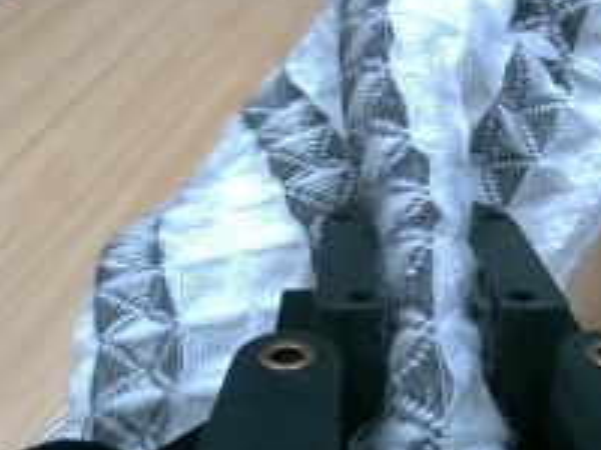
### the depth at point (265,4)? Answer in centimetres. Tell me briefly.
48.8cm, roughly.

### dist point (599,202) to point (265,4)? Answer in centimetres. Tell me briefly.
40.2cm or so.

### Could you estimate how far point (338,334) is from the camera? Answer in centimetres. Tell me briefly.
Approximately 8.4cm.

### Can you tell how far point (286,223) is from the camera? Answer in centimetres. Tell me briefly.
About 14.3cm.

### From the camera, how far is point (599,202)? Answer in centimetres. Tell me briefly.
Depth: 12.6cm.

### Is the distance from the camera to point (308,400) smaller than the distance from the camera to point (404,4)?
Yes

### Report the point-to-point distance between point (404,4) and point (338,334). Answer in centimetres. Tell me briefly.
Close to 8.2cm.

### Please tell me the depth of point (545,352) as seen from the camera. Answer in centimetres. Tell me briefly.
About 8.1cm.

